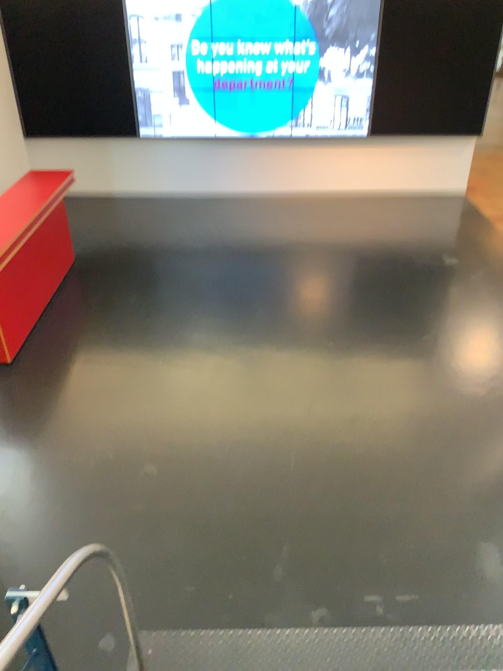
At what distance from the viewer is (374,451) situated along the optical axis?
3.80 m

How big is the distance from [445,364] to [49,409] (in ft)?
10.5

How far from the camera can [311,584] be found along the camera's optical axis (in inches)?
116

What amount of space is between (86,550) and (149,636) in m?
1.11

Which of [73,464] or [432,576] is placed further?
[73,464]

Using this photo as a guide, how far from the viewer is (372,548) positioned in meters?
3.15

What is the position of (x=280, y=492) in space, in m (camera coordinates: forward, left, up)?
(3.50, -0.19, -1.03)

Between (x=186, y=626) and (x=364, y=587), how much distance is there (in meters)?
0.95

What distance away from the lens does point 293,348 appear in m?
4.92

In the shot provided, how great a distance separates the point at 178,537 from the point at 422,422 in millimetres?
1938

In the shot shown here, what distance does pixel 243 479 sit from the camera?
3.59m

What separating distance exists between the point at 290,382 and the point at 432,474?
1317 millimetres

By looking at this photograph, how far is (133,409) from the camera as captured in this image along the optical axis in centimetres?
417

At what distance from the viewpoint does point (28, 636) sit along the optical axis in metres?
1.55

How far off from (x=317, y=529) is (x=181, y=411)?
1390 mm

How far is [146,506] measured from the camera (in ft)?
11.1

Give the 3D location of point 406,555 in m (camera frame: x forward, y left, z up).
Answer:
(3.11, -0.87, -1.27)

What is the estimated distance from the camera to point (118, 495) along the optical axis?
3.46m

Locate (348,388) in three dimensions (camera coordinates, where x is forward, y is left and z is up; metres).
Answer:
(4.41, -0.78, -0.47)
